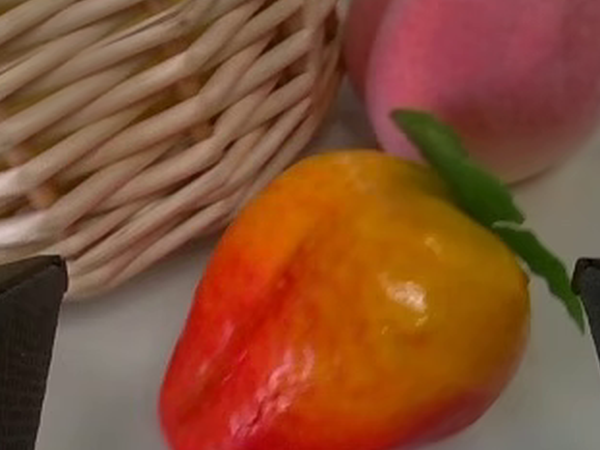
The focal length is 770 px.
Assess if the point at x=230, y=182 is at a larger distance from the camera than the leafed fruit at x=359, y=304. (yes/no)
Yes
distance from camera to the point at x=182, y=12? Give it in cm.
14.9 cm
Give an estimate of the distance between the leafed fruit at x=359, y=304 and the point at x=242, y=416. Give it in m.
0.030 m
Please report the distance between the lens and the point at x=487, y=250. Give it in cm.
13.1 cm
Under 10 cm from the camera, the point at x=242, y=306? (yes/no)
No
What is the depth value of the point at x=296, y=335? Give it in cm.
13.0 cm
